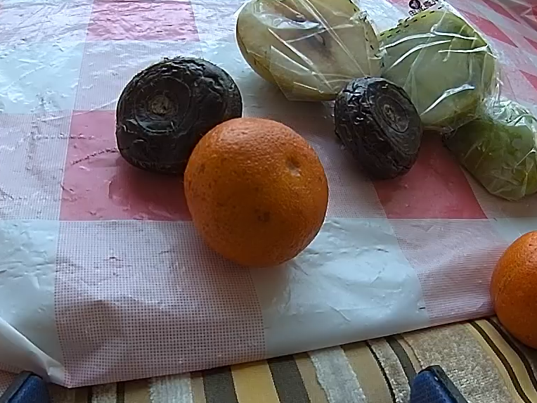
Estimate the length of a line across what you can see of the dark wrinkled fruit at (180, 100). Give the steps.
True span ~ 4.2 cm
Opposite edges: (123, 157), (217, 66)
Apparent span = sqrt((217 - 123)**2 + (157 - 66)**2) = 131 px
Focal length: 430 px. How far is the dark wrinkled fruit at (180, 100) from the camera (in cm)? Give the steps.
Depth = focal length * true span / apparent span = 430 * 4.2 / 131 = 13.8 cm
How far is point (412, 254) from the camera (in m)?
0.14
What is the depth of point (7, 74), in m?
0.16
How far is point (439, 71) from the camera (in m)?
0.16
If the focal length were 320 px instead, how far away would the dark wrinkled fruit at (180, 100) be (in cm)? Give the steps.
Depth = focal length * true span / apparent span = 320 * 4.2 / 131 = 10.3 cm
